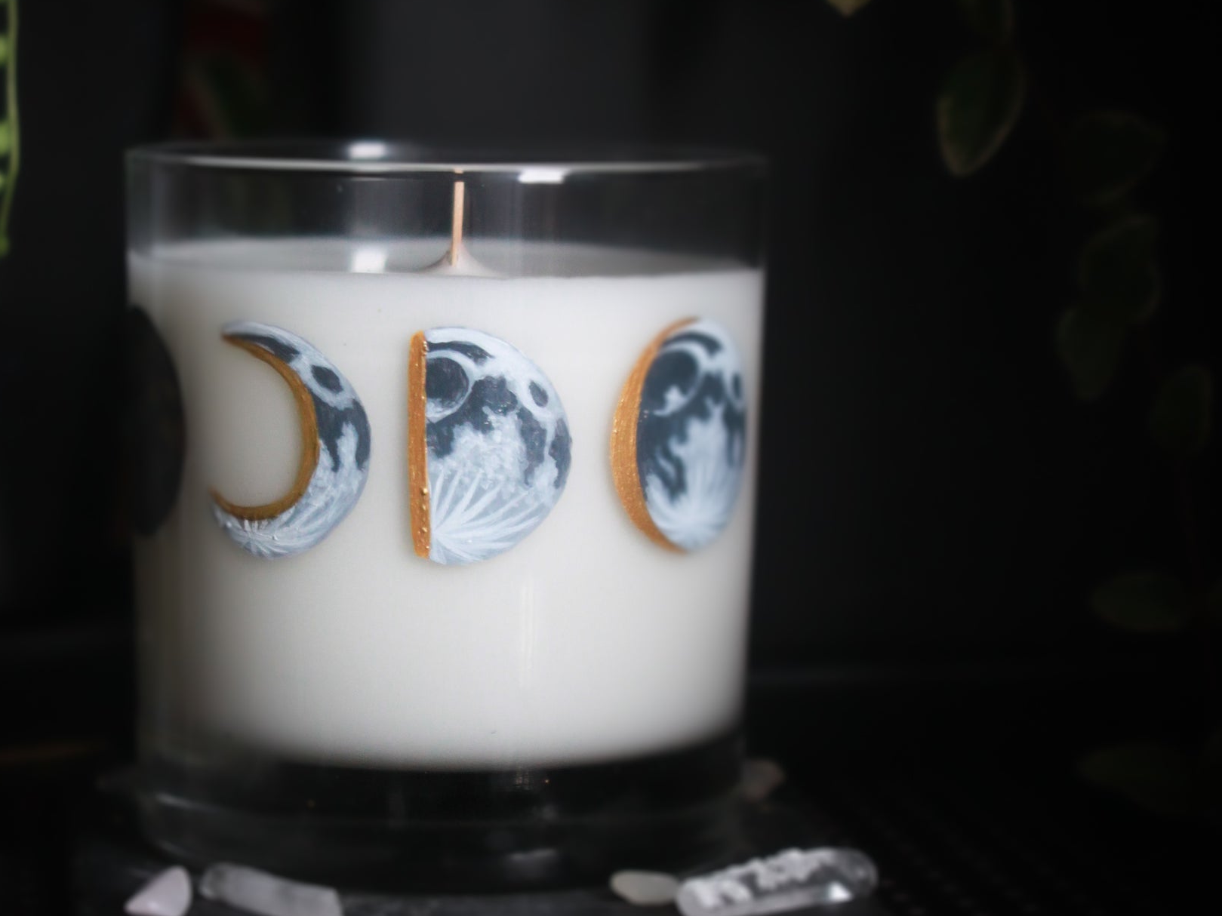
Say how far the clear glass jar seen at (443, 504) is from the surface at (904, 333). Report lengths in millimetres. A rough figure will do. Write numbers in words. one hundred one millimetres
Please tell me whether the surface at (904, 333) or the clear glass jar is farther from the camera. the surface at (904, 333)
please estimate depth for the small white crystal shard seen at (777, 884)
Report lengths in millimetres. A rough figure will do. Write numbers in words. three hundred sixty-three millimetres
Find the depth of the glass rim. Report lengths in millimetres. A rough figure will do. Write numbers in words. four hundred one millimetres
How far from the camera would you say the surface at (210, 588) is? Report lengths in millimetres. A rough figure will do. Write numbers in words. three hundred seventy-four millimetres
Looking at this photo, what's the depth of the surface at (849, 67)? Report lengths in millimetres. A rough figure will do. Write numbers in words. four hundred nineteen millimetres
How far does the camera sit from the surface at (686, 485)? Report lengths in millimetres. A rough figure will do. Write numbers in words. three hundred seventy millimetres
